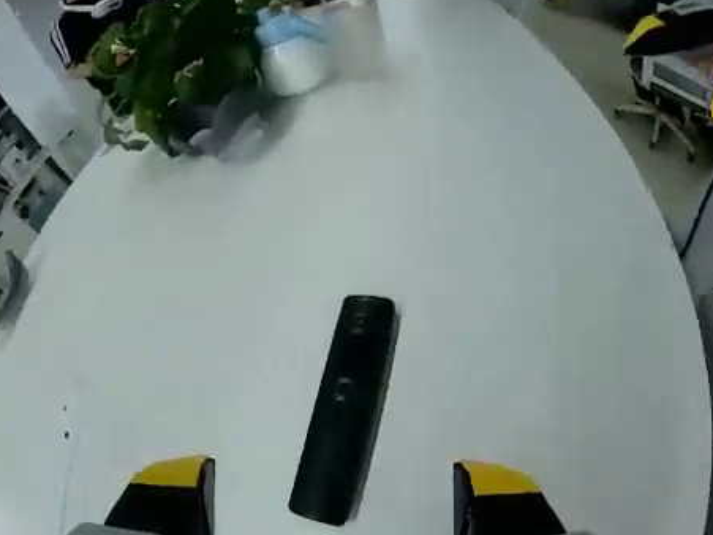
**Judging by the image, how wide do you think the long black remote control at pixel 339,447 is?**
~39 mm.

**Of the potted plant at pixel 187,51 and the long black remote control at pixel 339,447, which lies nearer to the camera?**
The long black remote control.

